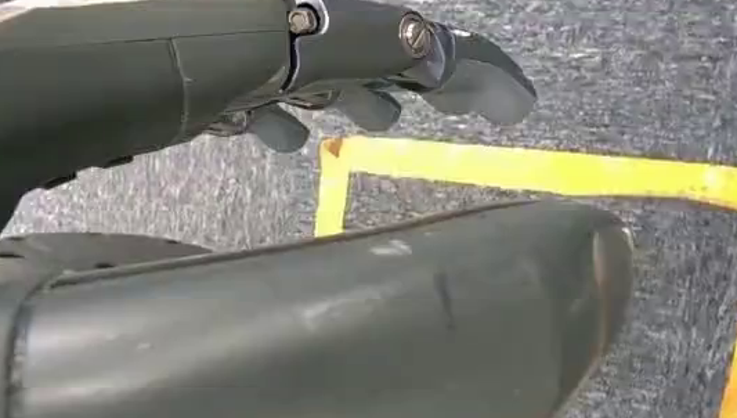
From the look of it, the spot at pixel x=718, y=141 is 0.551 m from the camera.
The direct distance between the spot at pixel x=632, y=209 and the spot at pixel x=560, y=164 works out to 0.086 m.
The estimated depth of the spot at pixel x=508, y=18 from the camera is 0.655 m.
The spot at pixel x=560, y=164 has a depth from the camera of 0.625 m.
The additional distance from the camera to the spot at pixel x=232, y=187, beyond the spot at pixel x=651, y=89, is 0.290 m.
